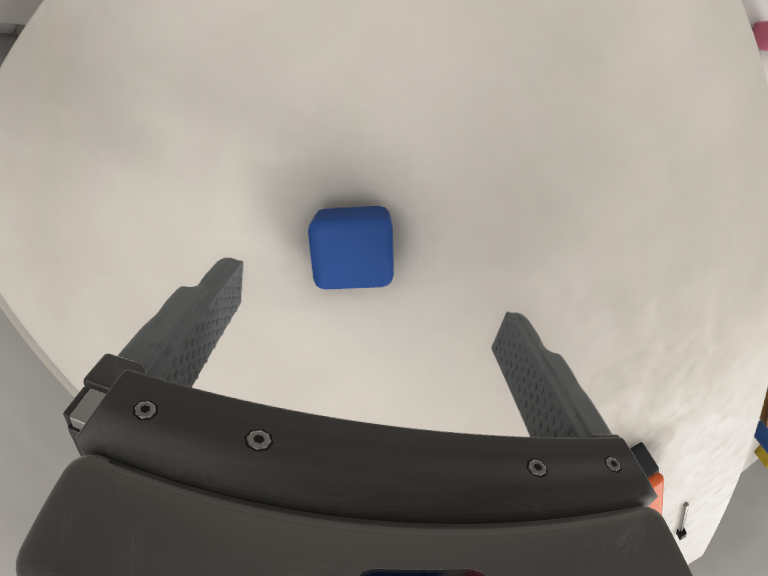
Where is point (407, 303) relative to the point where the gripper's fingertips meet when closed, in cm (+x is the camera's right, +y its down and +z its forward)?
(1.8, 0.1, 6.8)

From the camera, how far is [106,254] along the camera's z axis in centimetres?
19.9

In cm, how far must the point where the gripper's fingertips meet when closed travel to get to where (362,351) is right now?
8.9

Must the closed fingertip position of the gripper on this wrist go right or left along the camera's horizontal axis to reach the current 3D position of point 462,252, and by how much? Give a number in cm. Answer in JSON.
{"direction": "right", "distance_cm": 4.8}

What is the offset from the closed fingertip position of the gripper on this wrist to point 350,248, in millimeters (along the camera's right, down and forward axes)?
(-12, -26, 18)

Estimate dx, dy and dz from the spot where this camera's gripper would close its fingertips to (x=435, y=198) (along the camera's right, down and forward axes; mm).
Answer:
(31, -56, 41)

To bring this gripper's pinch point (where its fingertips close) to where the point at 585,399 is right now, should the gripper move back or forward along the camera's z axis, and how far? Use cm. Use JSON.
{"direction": "back", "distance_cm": 4.7}

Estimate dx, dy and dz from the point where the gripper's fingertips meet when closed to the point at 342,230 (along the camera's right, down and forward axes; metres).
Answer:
(-0.015, -0.034, 0.015)

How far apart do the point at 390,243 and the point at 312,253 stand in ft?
0.121

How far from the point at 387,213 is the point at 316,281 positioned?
4.8 cm

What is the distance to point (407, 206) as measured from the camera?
0.640 feet

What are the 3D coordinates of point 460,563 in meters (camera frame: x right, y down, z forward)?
(0.011, 0.038, 0.041)

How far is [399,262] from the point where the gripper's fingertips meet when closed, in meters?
0.062

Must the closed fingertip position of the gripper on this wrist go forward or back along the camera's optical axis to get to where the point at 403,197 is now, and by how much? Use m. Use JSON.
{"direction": "forward", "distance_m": 0.040}

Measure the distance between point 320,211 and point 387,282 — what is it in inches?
1.95

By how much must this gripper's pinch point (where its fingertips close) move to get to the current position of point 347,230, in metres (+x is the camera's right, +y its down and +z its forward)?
(-0.013, -0.034, 0.015)

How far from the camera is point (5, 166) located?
0.536 feet

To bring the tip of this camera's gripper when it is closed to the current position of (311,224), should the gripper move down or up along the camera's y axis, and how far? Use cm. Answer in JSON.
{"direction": "up", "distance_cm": 3.7}

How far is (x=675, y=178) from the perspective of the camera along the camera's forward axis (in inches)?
7.35

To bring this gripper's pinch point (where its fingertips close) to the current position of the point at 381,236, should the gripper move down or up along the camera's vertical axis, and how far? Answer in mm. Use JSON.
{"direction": "up", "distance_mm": 31}
